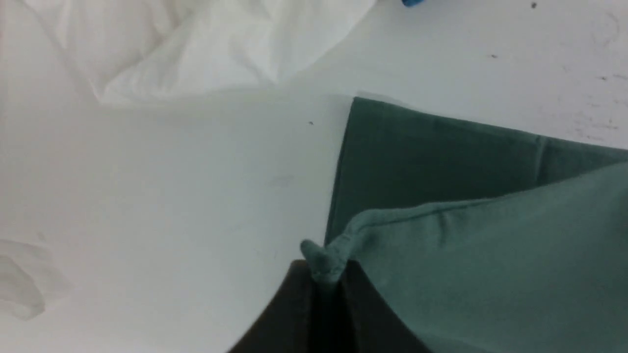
**Tell me how far it is between the spot at pixel (275, 238) and the spot at pixel (179, 327). Use cm. Use a full sentence.**
The straight-line distance between the spot at pixel (275, 238) and the spot at pixel (179, 327) is 10.4 cm.

**How far is the spot at pixel (441, 69) from where the picture was taken, in cm? Use a full sentence.**
The distance from the camera to the spot at pixel (441, 69) is 33.2 cm.

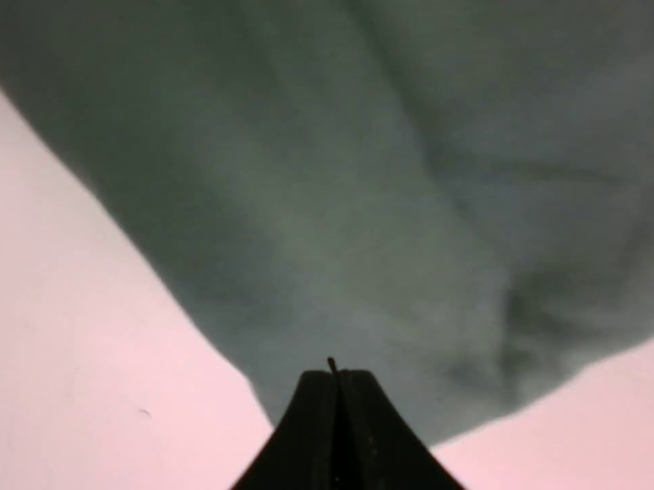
**Tell me how far it is between the spot at pixel (80, 343) and the spot at pixel (596, 263). Use cm. Use a full sentence.**
The straight-line distance between the spot at pixel (80, 343) and the spot at pixel (596, 263) is 17.7 cm.

**How far is the spot at pixel (605, 450) from where the picture was taken, in cm? Use a full sentence.**
The distance from the camera to the spot at pixel (605, 450) is 17.3 cm.

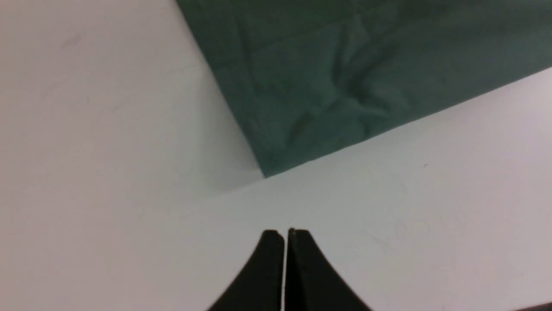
**Tell me how far it is between the spot at pixel (519, 190) and the spot at pixel (265, 206). Use cm. Use a full sentence.**
The straight-line distance between the spot at pixel (519, 190) and the spot at pixel (265, 206) is 23.5 cm.

**How far is the spot at pixel (519, 190) from where the picture was taken, in cm? Use a full sentence.**
The distance from the camera to the spot at pixel (519, 190) is 36.2 cm.

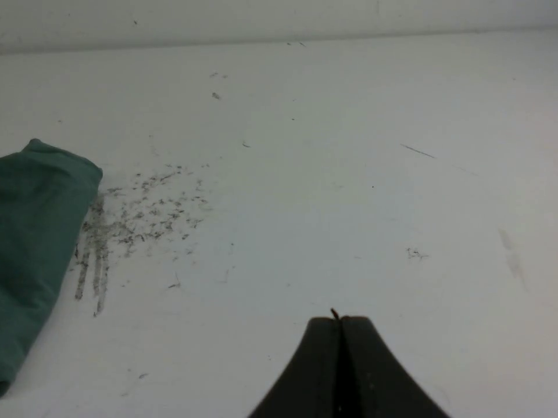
**Tell me how far it is between the spot at pixel (437, 182) and the spot at pixel (404, 39). Use cm. Use a full sentence.**
The straight-line distance between the spot at pixel (437, 182) and the spot at pixel (404, 39) is 38.8 cm.

**How far is the spot at pixel (269, 255) from where the picture was taken, in cm? Use a full sentence.**
The distance from the camera to the spot at pixel (269, 255) is 36.6 cm.

